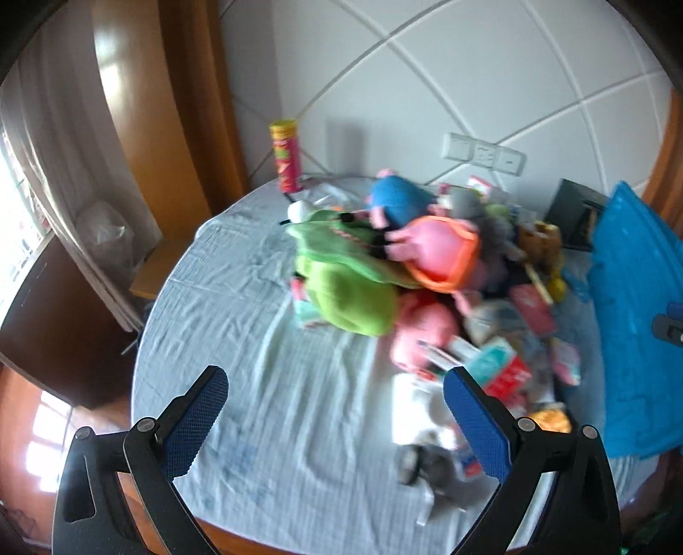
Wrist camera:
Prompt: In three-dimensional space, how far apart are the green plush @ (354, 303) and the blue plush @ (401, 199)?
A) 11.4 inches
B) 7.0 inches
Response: B) 7.0 inches

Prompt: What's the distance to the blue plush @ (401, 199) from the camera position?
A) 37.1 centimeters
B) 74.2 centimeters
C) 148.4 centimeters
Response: A) 37.1 centimeters

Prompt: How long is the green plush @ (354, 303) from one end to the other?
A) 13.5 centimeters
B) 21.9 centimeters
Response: A) 13.5 centimeters

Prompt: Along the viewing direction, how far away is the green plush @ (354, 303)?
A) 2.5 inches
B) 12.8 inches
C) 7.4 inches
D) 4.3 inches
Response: B) 12.8 inches

